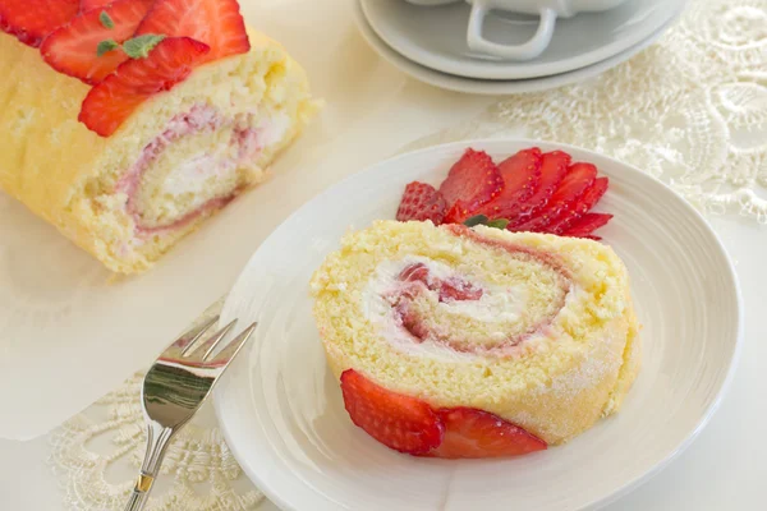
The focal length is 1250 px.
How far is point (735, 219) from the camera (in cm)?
41.8
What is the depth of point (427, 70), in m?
0.489
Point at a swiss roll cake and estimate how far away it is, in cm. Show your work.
Position in the image: (474, 336)
Endpoints: (316, 321), (638, 351)
Apparent span = √((638 − 316)² + (351 − 321)²) = 323 px
Physical span ≈ 9.3 cm
Distance = focal length × physical span ÷ apparent span = 1250 × 9.3 ÷ 323 = 36.0 cm
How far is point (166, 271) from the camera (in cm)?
47.2
